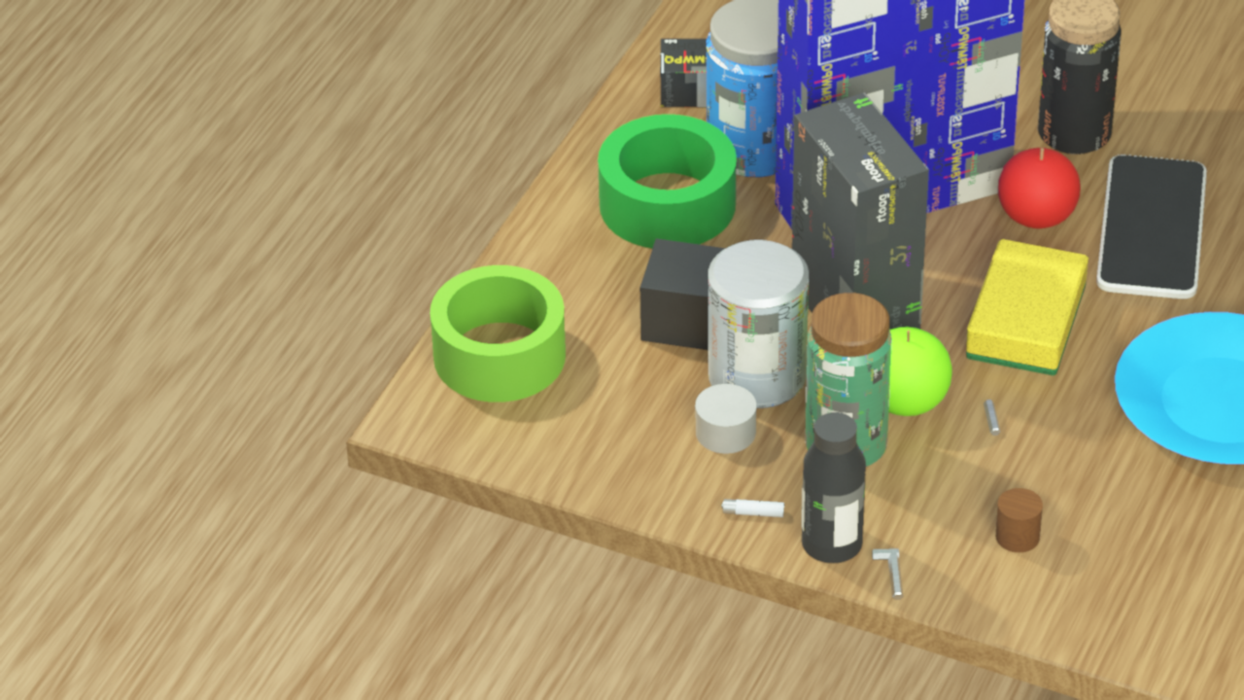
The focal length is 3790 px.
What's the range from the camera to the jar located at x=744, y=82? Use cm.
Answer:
296 cm
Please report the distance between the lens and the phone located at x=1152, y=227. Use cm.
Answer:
297 cm
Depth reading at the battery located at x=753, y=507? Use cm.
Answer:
275 cm
